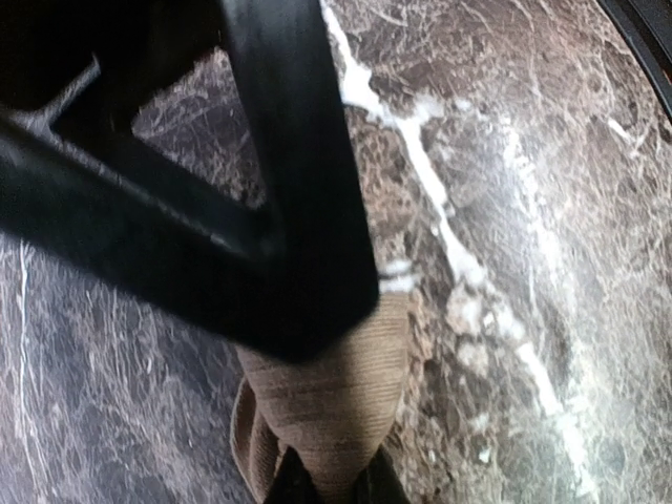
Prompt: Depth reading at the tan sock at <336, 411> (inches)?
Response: about 2.8in

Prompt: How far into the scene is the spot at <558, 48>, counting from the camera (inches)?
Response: about 3.9in

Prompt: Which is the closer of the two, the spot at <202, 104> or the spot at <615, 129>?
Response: the spot at <615, 129>

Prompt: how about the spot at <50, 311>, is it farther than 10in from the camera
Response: no

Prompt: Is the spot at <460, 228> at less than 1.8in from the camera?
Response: no

